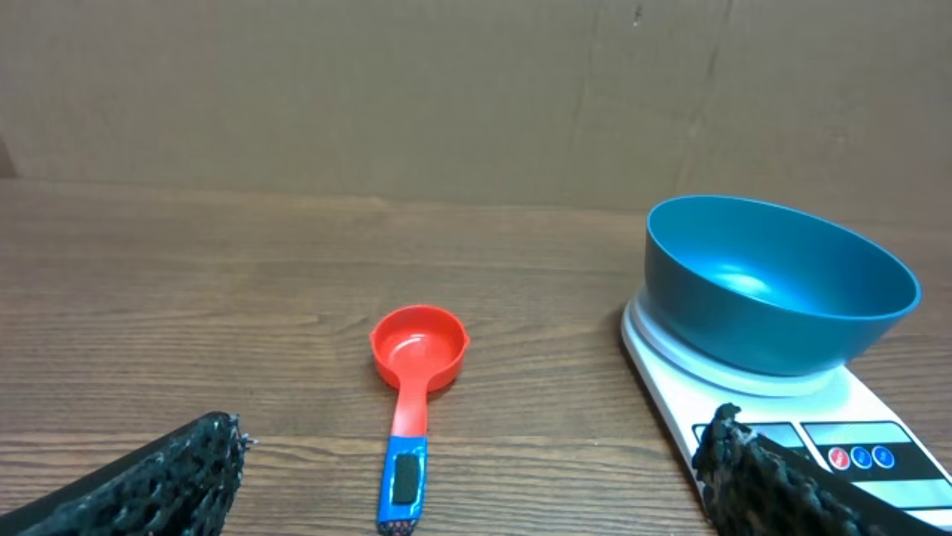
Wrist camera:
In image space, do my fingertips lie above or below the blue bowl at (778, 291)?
below
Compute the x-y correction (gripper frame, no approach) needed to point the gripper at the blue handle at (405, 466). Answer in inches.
1.5in left; 5.4in down
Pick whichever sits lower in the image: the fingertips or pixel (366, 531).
pixel (366, 531)
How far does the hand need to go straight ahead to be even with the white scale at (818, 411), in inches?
6.5in
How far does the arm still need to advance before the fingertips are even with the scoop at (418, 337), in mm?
228mm
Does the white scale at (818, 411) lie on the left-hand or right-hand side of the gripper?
right
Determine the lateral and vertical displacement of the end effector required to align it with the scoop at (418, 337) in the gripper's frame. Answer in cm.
4.3cm left; 13.0cm down
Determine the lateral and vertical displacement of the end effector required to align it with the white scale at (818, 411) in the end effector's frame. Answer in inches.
8.7in right; 5.7in down
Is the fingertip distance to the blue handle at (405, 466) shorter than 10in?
yes
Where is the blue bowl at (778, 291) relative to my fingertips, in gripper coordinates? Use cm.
24.3cm right; 11.5cm down; 27.1cm forward
